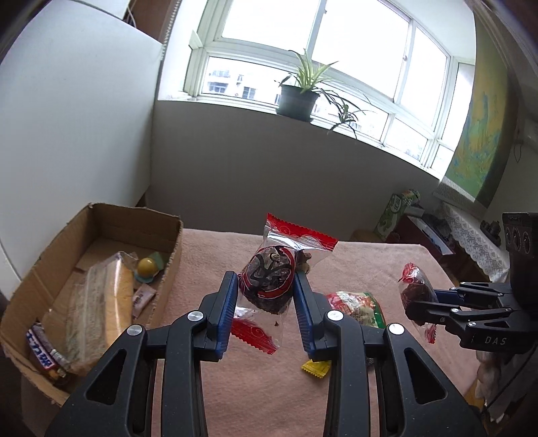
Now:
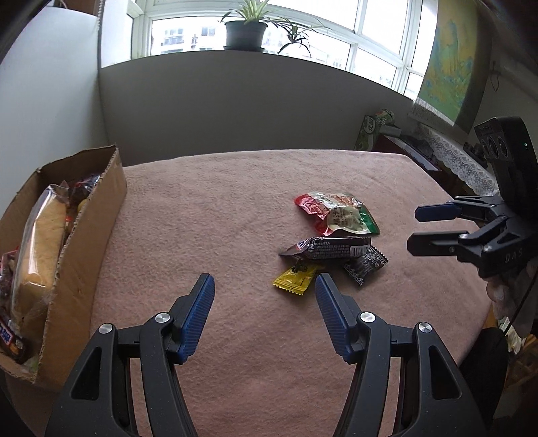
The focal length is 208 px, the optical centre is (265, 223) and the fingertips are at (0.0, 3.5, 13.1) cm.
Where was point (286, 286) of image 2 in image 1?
[311, 370]
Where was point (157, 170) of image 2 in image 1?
[210, 243]
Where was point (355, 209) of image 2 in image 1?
[371, 310]
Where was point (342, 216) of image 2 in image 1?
[359, 317]
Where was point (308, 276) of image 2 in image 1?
[328, 365]
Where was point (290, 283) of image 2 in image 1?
[314, 368]
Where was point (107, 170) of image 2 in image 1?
[175, 250]
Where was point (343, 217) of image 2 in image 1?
[361, 318]
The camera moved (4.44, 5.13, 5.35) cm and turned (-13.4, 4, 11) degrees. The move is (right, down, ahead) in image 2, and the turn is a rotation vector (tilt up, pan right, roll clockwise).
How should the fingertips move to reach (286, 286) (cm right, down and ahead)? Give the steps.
Same point in image 1: (311, 370)
Lens distortion: too large to triangulate
Estimated depth ≈ 16.0 cm
Right of the camera ≈ 1.7 cm
Down from the camera ≈ 5.0 cm
From the fingertips = (right, down, depth) - fingertips = (1.7, 5.0, 16.0) - (0.0, 3.5, 13.1) = (1.7, 1.5, 2.9) cm
Between the fingers? no
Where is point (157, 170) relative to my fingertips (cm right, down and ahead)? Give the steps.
Same point in image 1: (210, 243)
Lens distortion: too large to triangulate
Estimated depth ≈ 25.9 cm
Right of the camera ≈ -15.2 cm
Down from the camera ≈ -7.5 cm
From the fingertips = (right, down, depth) - fingertips = (-15.2, -7.5, 25.9) - (0.0, 3.5, 13.1) = (-15.2, -11.0, 12.8) cm
Between the fingers? no
